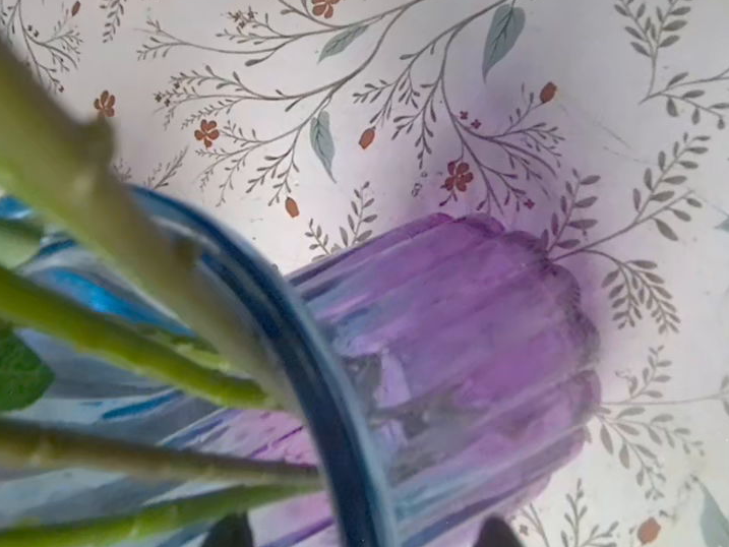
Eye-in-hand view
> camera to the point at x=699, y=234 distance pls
Depth: 26.2cm.
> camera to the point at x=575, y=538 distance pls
Depth: 28.7cm.
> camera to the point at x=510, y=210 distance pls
Depth: 29.1cm.
